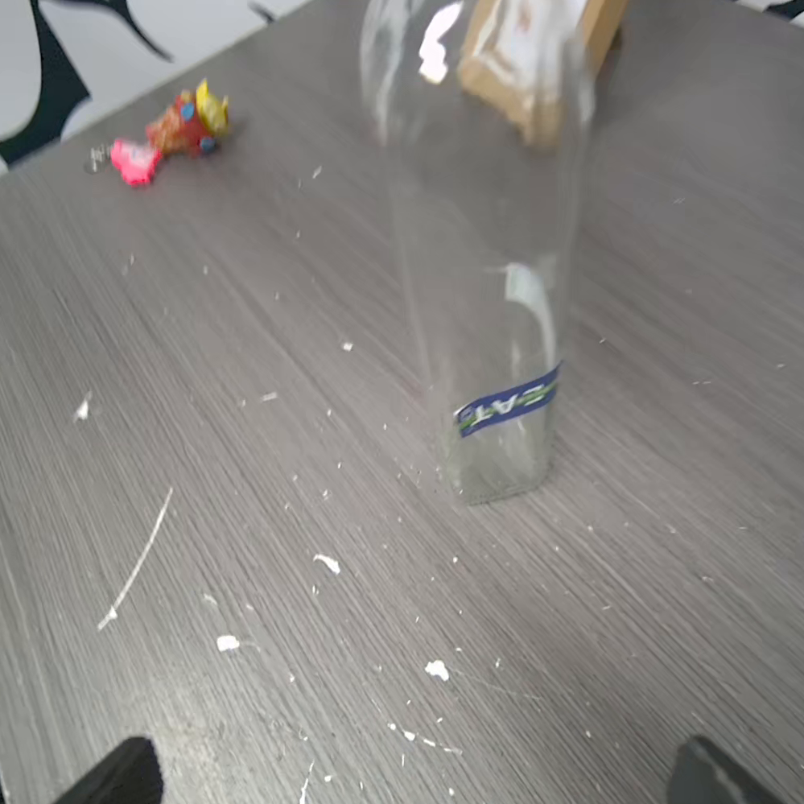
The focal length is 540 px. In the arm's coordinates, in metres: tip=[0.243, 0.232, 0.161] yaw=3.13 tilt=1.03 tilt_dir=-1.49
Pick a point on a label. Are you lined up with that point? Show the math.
Label: at (509, 405)
Spot straight below the gripper: (486, 794)
Gap right in the picture ≈ 0.020 m
Gap up in the picture ≈ 0.122 m
Picture right, in the arm's axes = (cos(yaw), sin(yaw)) = (cos(3.13), sin(3.13)) = (-1.000, 0.012)
Picture up, in the arm's axes = (-sin(yaw), cos(yaw)) = (-0.012, -1.000)
Move = gap right × picture right + gap up × picture up = 0.020 × (-1.000, 0.012) + 0.122 × (-0.012, -1.000) = (-0.021, -0.122) m
Goal = tip + move = (0.243, 0.232) + (-0.021, -0.122) = (0.222, 0.110) m
Length of the move = √((-0.021)² + (-0.122)²) = 0.124 m
Lined up (within 0.02 m)? 0.124 ≥ 0.02, so no
